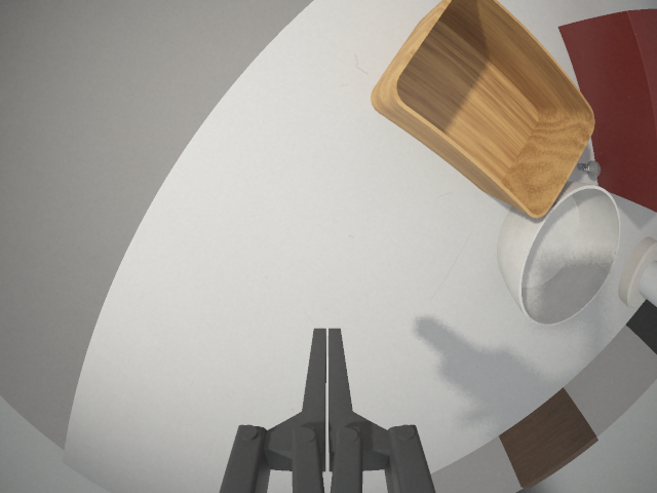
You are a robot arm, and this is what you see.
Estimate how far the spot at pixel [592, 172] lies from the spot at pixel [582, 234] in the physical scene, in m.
About 0.057m.

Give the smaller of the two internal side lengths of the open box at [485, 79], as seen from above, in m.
About 0.076m.

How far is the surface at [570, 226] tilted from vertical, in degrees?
About 90 degrees.

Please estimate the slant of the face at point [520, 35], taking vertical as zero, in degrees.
About 1 degree.

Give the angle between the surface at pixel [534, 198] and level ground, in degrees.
About 90 degrees.

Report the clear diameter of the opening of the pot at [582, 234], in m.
About 0.109m.

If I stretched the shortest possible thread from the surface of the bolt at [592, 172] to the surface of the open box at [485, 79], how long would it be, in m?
About 0.053m.

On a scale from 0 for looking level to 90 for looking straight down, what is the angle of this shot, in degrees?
About 67 degrees.

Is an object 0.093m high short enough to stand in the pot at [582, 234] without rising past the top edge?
No.

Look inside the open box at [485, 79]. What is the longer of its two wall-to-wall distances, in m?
About 0.109m.

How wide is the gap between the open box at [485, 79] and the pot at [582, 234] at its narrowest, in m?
About 0.012m.

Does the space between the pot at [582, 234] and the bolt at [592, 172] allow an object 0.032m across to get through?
No.

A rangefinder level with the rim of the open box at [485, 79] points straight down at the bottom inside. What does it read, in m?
About 0.056m.

